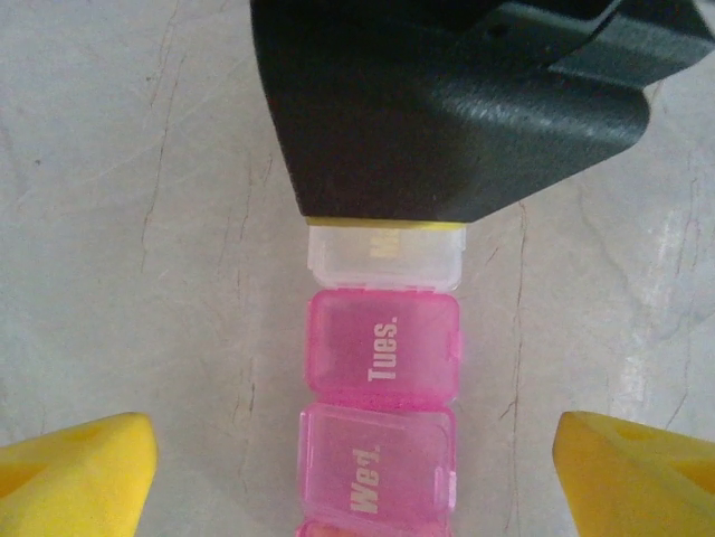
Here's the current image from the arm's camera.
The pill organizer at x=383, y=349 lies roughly 0.026 m from the fingertips.
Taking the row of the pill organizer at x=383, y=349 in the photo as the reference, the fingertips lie below it.
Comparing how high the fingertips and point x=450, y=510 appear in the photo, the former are higher.
